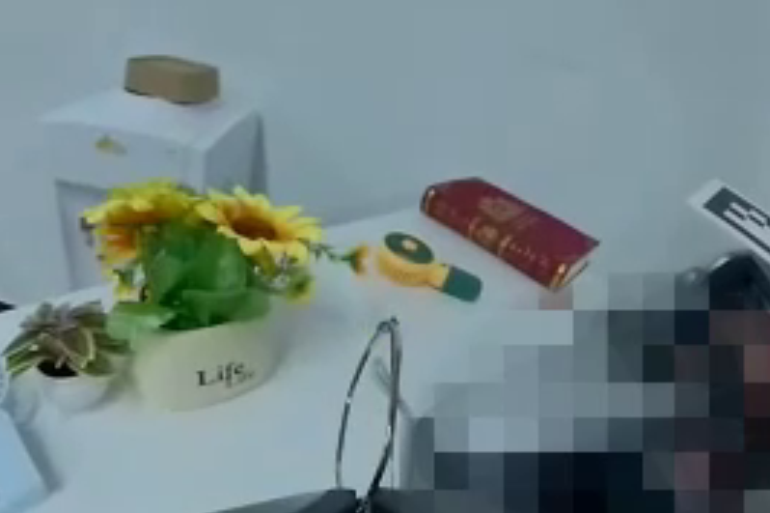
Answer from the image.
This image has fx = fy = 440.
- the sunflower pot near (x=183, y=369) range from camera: 31 centimeters
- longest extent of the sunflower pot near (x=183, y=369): 11 centimeters
